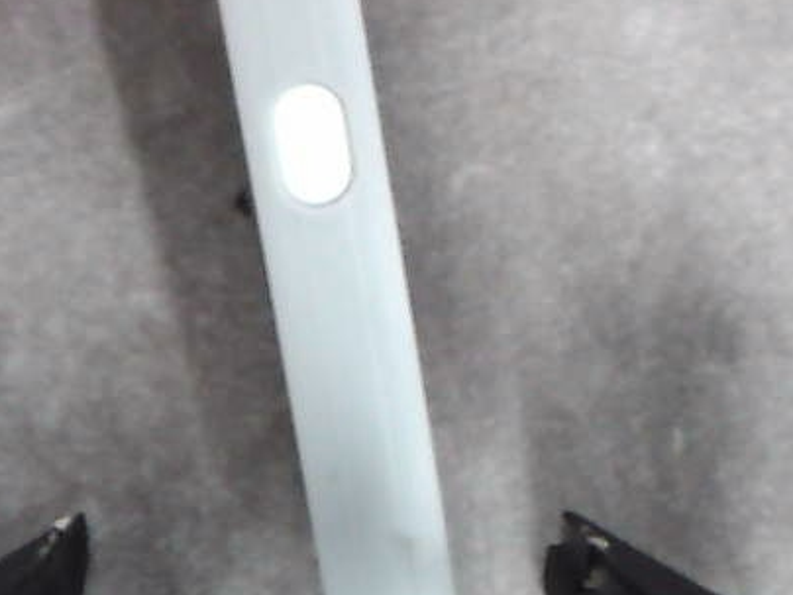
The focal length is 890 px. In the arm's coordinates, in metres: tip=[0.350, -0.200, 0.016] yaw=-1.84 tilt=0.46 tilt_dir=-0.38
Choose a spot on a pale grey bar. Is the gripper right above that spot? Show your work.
Pale grey bar: at (358, 444)
Where the gripper would land: (320, 547)
Error right in the picture ≈ 0.005 m
Error up in the picture ≈ 0.015 m
Picture right, in the arm's axes = (cos(yaw), sin(yaw)) = (cos(-1.84), sin(-1.84)) = (-0.266, -0.964)
Picture up, in the arm's axes = (-sin(yaw), cos(yaw)) = (0.964, -0.266)
Move = error right * picture right + error up * picture up = 0.005 * (-0.266, -0.964) + 0.015 * (0.964, -0.266) = (0.013, -0.009) m
New position = tip + move = (0.350, -0.200) + (0.013, -0.009) = (0.363, -0.209) m
Length of the move = sqrt(0.013^2 + (-0.009)^2) = 0.016 m
Lined up (within 0.02 m)? 0.016 < 0.02, so yes
